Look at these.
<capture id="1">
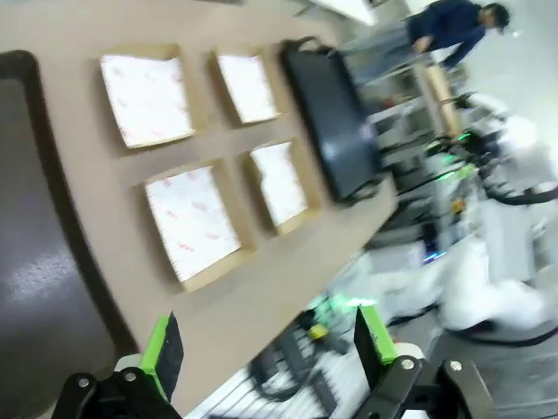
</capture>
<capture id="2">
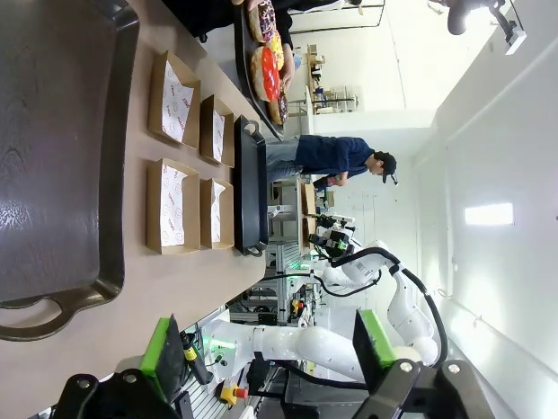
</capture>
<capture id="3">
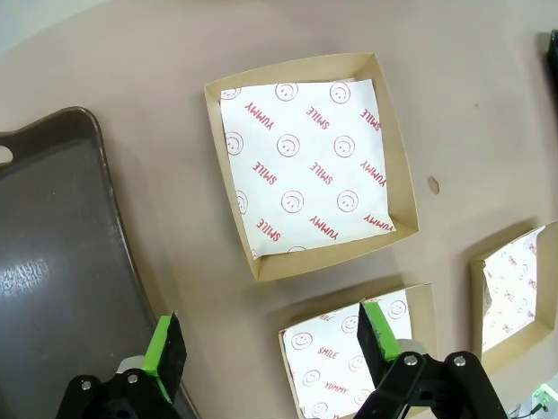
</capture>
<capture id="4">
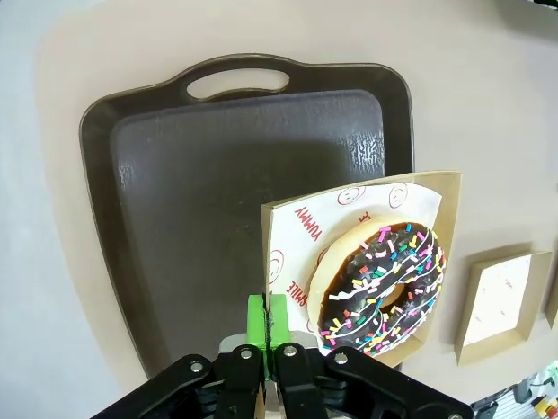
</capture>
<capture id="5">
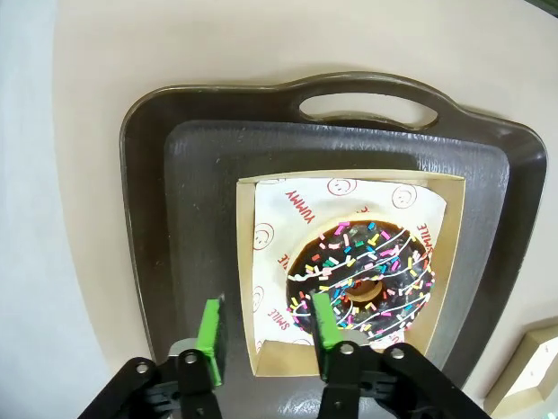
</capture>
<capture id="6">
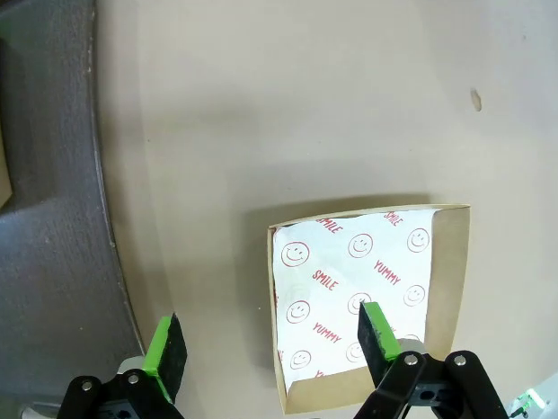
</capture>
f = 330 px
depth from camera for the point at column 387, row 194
21.5cm
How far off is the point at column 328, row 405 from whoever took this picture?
21.3cm
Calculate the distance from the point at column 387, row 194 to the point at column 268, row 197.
8.2cm
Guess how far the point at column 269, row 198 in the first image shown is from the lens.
54.3cm
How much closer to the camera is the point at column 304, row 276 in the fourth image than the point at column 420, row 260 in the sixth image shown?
6.1cm
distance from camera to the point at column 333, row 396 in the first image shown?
79.9cm
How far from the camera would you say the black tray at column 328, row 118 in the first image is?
71.6cm
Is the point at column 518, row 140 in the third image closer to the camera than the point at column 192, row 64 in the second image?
yes
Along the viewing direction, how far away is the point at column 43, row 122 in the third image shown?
20.5cm
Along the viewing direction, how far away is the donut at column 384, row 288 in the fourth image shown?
16.4cm
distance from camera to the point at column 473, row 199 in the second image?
311.3cm
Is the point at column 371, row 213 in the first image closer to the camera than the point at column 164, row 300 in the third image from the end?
no
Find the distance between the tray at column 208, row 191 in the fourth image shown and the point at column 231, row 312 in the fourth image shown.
12.7cm
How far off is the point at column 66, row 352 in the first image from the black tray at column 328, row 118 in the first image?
66.3cm
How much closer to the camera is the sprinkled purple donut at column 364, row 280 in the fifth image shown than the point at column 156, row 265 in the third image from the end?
12.5cm
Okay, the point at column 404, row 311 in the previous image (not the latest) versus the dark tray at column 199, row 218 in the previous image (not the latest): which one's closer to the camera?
the point at column 404, row 311 in the previous image (not the latest)
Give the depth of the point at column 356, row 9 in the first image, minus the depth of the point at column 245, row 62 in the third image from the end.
87.7cm
